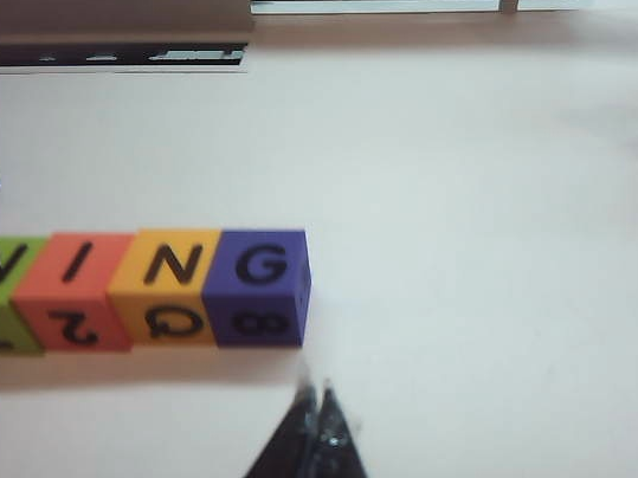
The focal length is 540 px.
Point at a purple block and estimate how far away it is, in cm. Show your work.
Pixel: (257, 289)
Edge pixels: (256, 231), (256, 343)
Size in the image = 343 − 231 = 112 px
Physical size ≈ 6.5 cm
Distance from the camera = focal length × physical size ÷ size in the image = 540 × 6.5 ÷ 112 = 31.3 cm
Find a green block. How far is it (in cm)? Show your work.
Pixel: (7, 256)
Edge pixels: (14, 237), (14, 351)
Size in the image = 351 − 237 = 114 px
Physical size ≈ 6.7 cm
Distance from the camera = focal length × physical size ÷ size in the image = 540 × 6.7 ÷ 114 = 31.7 cm
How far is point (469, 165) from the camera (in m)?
0.456
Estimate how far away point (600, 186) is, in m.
0.433
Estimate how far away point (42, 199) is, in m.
0.425
